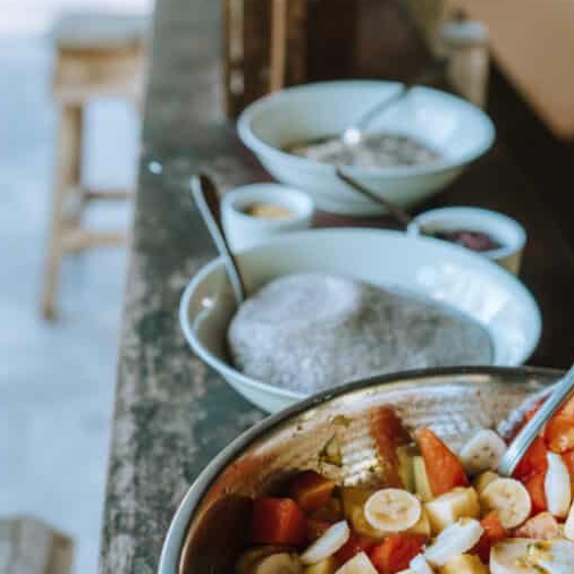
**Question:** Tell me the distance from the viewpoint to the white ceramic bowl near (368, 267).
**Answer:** ~39.4 inches

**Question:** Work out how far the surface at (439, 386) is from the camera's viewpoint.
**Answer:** ~32.0 inches

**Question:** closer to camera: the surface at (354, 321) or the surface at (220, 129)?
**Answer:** the surface at (354, 321)

